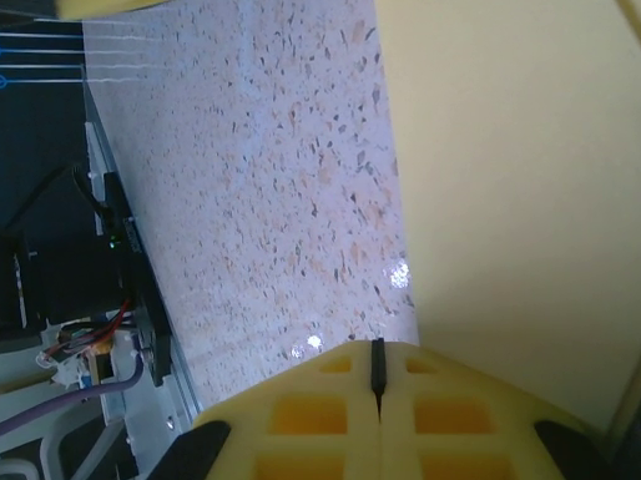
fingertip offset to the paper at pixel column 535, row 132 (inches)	right: 0.8, up: 2.0, back: 0.3
